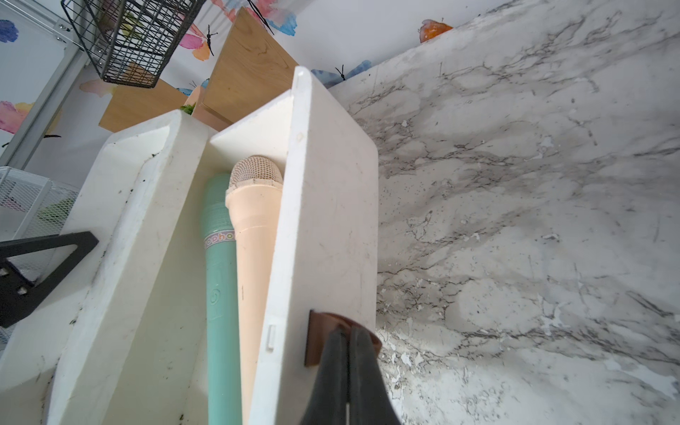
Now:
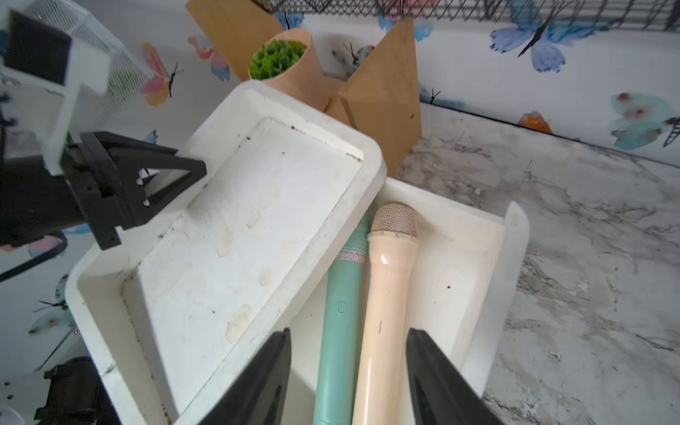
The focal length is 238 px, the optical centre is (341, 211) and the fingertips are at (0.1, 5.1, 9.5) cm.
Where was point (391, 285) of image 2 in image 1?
[245, 240]
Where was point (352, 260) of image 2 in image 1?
[219, 241]
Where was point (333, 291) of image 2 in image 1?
[207, 284]
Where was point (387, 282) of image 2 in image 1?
[241, 239]
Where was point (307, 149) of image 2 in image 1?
[157, 162]
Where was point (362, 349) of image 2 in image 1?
[239, 327]
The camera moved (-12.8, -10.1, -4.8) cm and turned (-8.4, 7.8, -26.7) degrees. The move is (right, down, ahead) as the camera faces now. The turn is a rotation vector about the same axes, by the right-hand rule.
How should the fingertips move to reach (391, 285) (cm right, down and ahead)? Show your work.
Match in image 1: (245, 240)
Lens distortion: small
Without the rotation = (245, 240) rotated by (8.4, -7.8, 26.7) degrees = (210, 149)
Shift in x = 210 − 391 = -181 px
Pixels from centre = 210 − 341 = -131 px
Depth = (focal length × move right − pixels from centre × move ahead) / shift = (238 × (-12.8) − (-131) × (-4.8)) / (-181) = (-3046.4 − 628.8) / (-181) = -3675.2 / (-181) = 20.3 cm
Right of the camera ≈ 4.3 cm
Down from the camera ≈ 5.9 cm
From the fingertips = (right, down, depth) − fingertips = (4.3, 5.9, 20.3) − (0.1, 5.1, 9.5) = (4.2, 0.8, 10.8) cm
Is that point where the fingertips would close? no
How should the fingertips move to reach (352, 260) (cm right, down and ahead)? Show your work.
Match in image 1: (219, 241)
Lens distortion: small
Without the rotation = (219, 241) rotated by (8.4, -7.8, 26.7) degrees = (182, 137)
Shift in x = 182 − 352 = -170 px
Pixels from centre = 182 − 341 = -159 px
Depth = (focal length × move right − pixels from centre × move ahead) / shift = (238 × (-12.8) − (-159) × (-4.8)) / (-170) = (-3046.4 − 763.2) / (-170) = -3809.6 / (-170) = 22.4 cm
Right of the camera ≈ 1.0 cm
Down from the camera ≈ 4.3 cm
From the fingertips = (right, down, depth) − fingertips = (1.0, 4.3, 22.4) − (0.1, 5.1, 9.5) = (0.9, -0.8, 12.9) cm
Is that point where the fingertips would close? no
